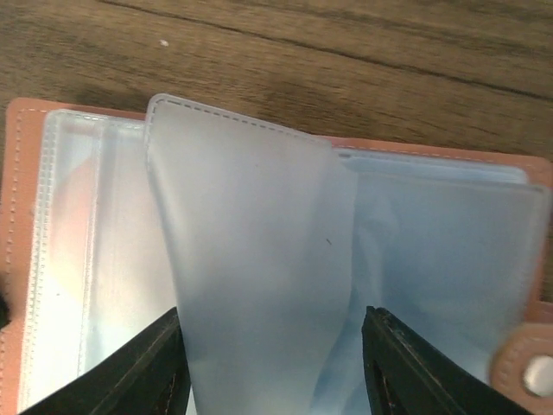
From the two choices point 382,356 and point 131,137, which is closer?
point 382,356

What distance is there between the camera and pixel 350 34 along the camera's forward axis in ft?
0.34

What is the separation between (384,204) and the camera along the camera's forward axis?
0.331ft

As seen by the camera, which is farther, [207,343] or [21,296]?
[21,296]

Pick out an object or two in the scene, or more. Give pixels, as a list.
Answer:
- single clear plastic sleeve (251,233)

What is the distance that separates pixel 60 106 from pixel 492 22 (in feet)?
0.47

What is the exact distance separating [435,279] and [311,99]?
6.6 centimetres

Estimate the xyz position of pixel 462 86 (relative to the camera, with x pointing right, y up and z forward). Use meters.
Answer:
(0.056, 0.036, 0.100)

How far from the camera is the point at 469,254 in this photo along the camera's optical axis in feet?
0.32

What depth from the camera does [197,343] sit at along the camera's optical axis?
3.68 inches

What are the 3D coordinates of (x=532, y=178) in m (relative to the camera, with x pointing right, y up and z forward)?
(0.076, 0.008, 0.098)

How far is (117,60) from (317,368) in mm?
121

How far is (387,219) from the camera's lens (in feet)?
0.33

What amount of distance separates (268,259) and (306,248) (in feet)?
0.04

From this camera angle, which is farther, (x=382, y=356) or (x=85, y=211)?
(x=85, y=211)

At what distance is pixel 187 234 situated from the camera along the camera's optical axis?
0.09 metres

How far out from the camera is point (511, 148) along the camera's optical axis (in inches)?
3.87

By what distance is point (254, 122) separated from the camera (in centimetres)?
10.7
